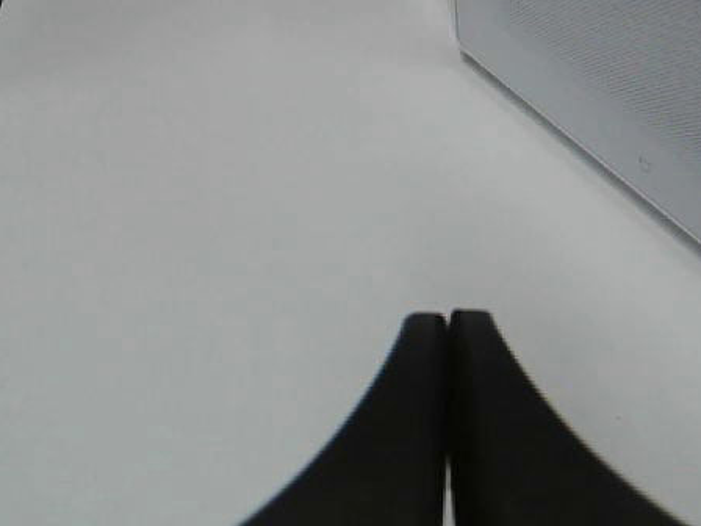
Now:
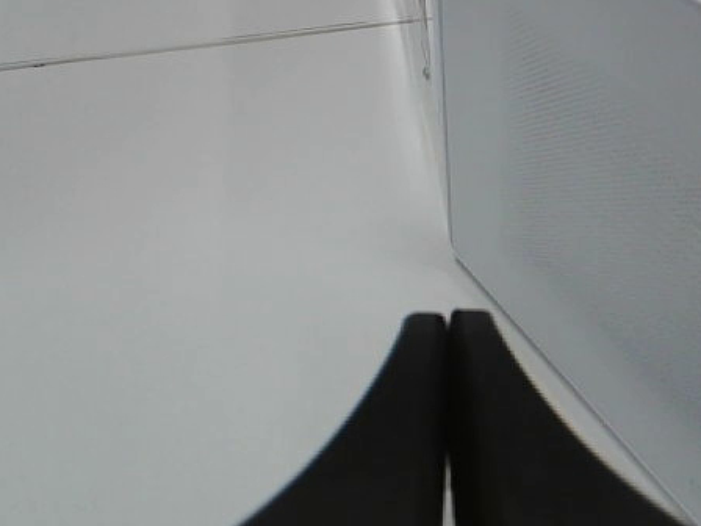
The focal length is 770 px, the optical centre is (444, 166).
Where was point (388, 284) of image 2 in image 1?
[407, 75]
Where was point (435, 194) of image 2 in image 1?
[444, 16]
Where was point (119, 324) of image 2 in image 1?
[193, 109]
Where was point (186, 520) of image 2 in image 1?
[256, 223]
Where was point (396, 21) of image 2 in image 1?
out of view
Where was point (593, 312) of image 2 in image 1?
[563, 40]
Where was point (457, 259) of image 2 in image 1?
[463, 57]
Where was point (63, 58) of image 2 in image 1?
out of view
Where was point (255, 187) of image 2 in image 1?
[296, 16]
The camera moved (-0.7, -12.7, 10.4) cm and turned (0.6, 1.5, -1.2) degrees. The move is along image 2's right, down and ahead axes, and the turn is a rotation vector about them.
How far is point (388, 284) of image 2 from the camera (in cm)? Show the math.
Match in image 1: (407, 75)
Lens distortion: small
Corrected for the turn = (407, 75) rotated by (-0.6, -1.5, 1.2) degrees = (389, 82)
Disparity in y = 82 - 284 = -202 px
Pixels from centre = 82 - 166 = -84 px
Depth = (focal length · move down - pixels from centre · move ahead) / disparity = (770 · (-12.7) - (-84) · 10.4) / (-202) = (-9779 - (-873.6)) / (-202) = -8905.4 / (-202) = 44.1 cm
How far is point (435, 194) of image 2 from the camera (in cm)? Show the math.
Match in image 1: (444, 16)
Lens distortion: small
Corrected for the turn = (444, 16) rotated by (-0.6, -1.5, 1.2) degrees = (427, 24)
Disparity in y = 24 - 194 = -170 px
Pixels from centre = 24 - 166 = -142 px
Depth = (focal length · move down - pixels from centre · move ahead) / disparity = (770 · (-12.7) - (-142) · 10.4) / (-170) = (-9779 - (-1476.8)) / (-170) = -8302.2 / (-170) = 48.8 cm
